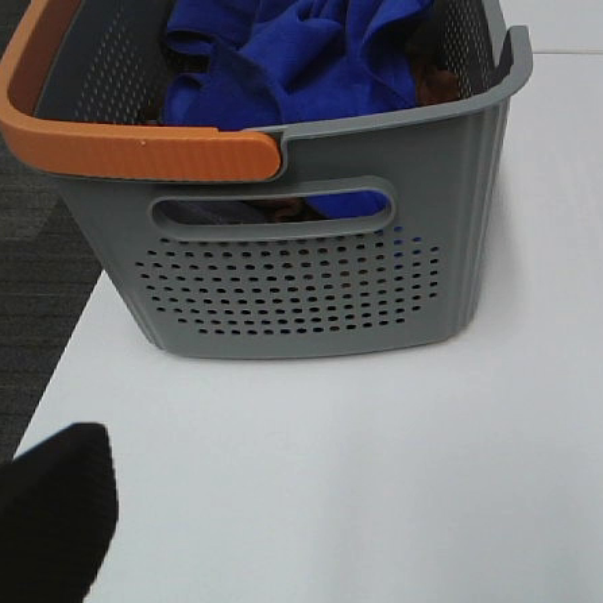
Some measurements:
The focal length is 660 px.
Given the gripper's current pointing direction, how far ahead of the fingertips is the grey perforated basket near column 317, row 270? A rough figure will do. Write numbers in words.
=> twenty-five centimetres
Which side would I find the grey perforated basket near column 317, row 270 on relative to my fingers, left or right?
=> left
